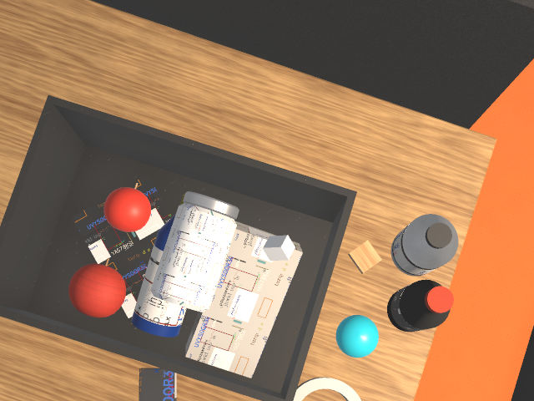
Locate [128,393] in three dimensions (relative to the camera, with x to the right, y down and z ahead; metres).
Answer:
(-0.186, 0.258, 1.300)

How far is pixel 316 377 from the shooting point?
130.5 cm

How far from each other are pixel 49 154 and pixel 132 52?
254 mm

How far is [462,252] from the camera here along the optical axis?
2.15 meters

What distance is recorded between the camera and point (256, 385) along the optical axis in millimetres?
1299

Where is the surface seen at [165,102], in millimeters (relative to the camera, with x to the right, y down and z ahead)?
(-143, -138, 1365)

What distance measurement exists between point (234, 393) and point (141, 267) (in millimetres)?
209

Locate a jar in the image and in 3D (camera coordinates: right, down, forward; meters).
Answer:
[195, 251], at (-0.084, 0.060, 1.136)

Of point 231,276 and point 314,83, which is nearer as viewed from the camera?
point 231,276

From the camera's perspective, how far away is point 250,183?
123.8 cm

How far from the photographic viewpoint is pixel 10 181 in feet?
4.41

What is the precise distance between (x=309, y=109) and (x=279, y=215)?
0.518ft

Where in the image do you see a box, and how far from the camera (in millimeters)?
(242, 304), 1240 millimeters

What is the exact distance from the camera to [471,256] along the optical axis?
2.15 meters

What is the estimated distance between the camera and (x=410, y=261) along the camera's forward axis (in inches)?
48.45

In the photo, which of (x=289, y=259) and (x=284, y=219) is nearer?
(x=289, y=259)

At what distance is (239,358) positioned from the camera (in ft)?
4.13

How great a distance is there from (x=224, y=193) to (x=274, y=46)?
1.441ft
